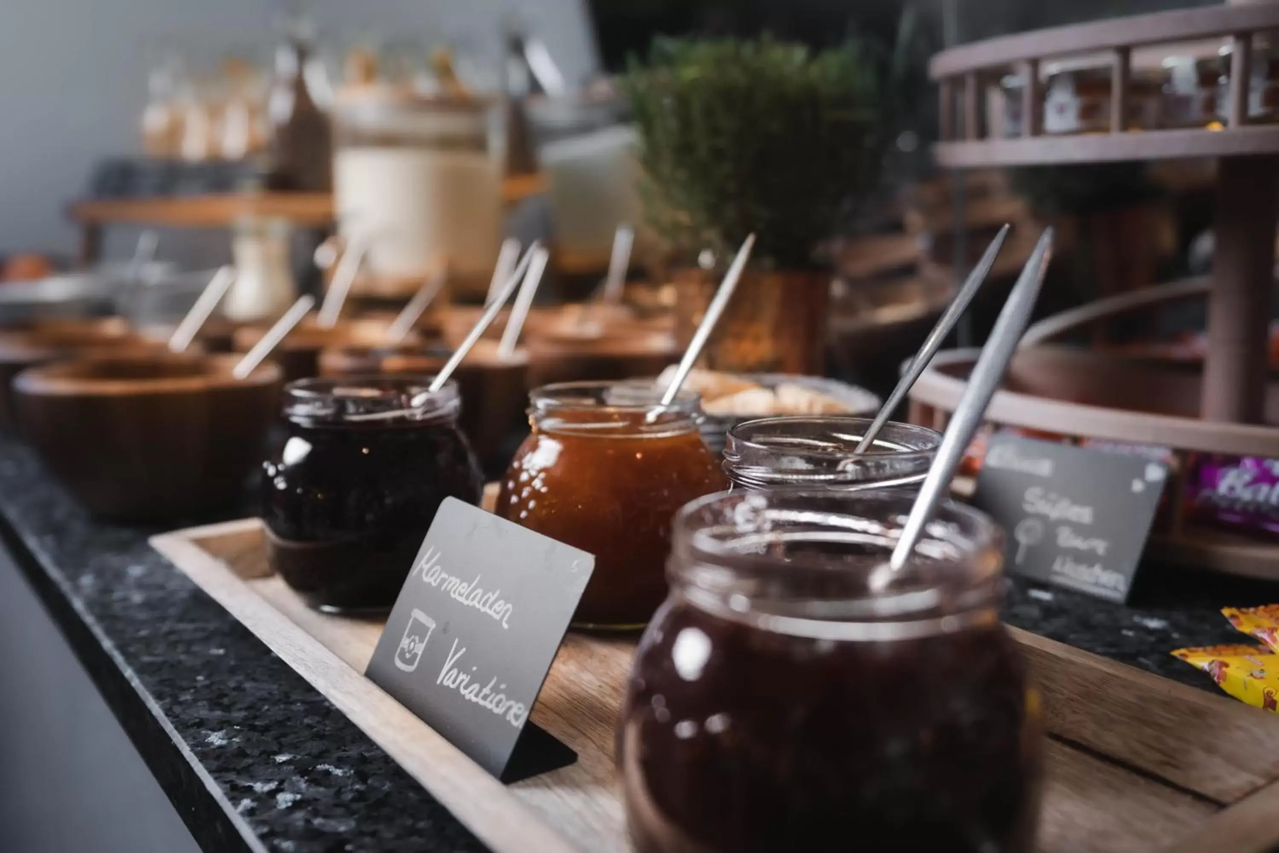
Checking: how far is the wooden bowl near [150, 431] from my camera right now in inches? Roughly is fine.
36 in
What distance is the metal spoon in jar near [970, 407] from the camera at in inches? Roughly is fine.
22 in
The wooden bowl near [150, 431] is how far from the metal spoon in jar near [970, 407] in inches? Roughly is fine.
20 in
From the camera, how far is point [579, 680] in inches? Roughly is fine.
28 in
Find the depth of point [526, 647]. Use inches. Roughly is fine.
25 in
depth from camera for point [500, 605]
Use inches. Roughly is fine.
25 in
